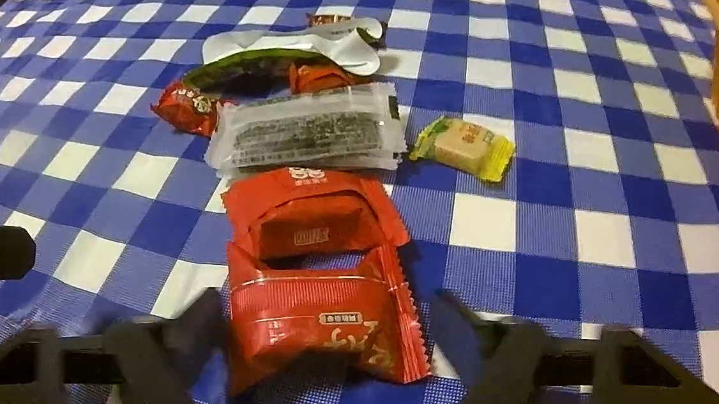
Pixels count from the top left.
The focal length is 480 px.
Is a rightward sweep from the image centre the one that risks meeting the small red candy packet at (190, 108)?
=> no
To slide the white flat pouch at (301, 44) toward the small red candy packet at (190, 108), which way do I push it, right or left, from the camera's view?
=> left
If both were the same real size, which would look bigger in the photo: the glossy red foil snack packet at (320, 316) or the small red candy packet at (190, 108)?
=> the glossy red foil snack packet
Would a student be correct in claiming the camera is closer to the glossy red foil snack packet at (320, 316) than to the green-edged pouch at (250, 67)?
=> yes
